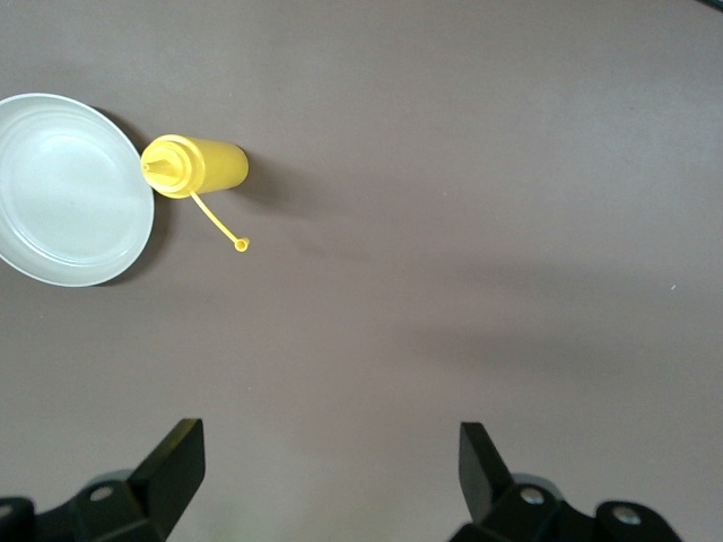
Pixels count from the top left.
camera to the spot at <262, 127> distance pls
Roughly is fine.
451 mm.
What's the distance from my viewpoint to the spot at <262, 297>? Roughly is fine.
501 mm.
What's the distance to the spot at <384, 265> from the camera position? Roughly is fine.
488 mm.
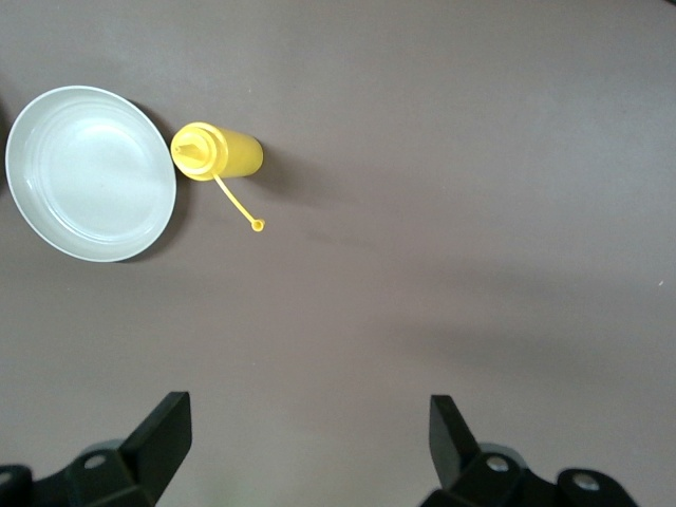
camera to the spot at <251, 445> distance pls
Roughly is fine.
565 mm.
What's the distance from my viewpoint to the spot at <99, 325>? Roughly is fine.
536 mm.
What's the distance to the spot at <213, 443> from the camera position? Roughly is fine.
568 mm.
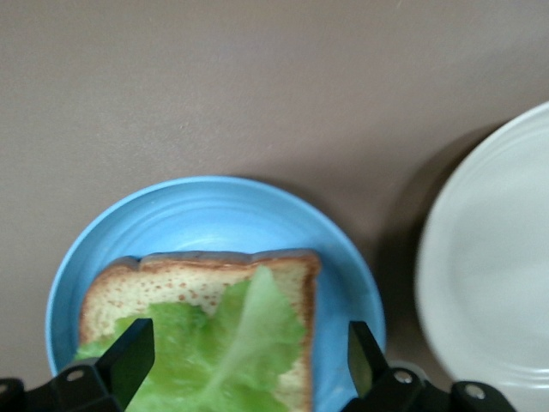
camera to the spot at <449, 69> distance pls
Roughly is fine.
192 mm.
What's the distance from my viewpoint to the spot at <418, 304>? Roughly is fine.
213 mm.
What's the distance to the spot at <473, 266> from the camera position? Roughly is fine.
199 mm.
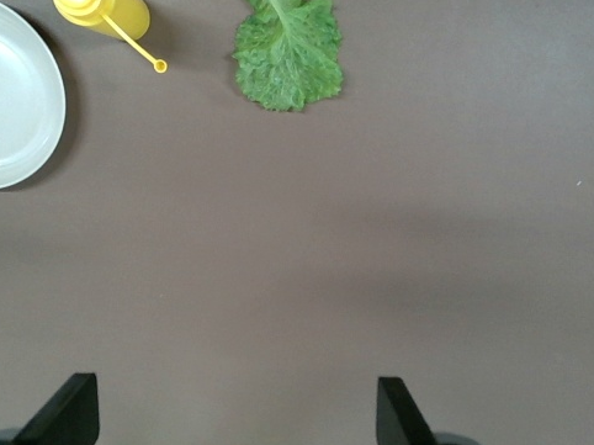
camera to the spot at <302, 126> distance pls
Roughly is fine.
522 mm.
What's the distance from my viewpoint to the spot at <582, 9>? Roughly is fine.
510 mm.
What's the distance to the spot at <327, 231> from the camera position? Roughly is fine.
558 mm.
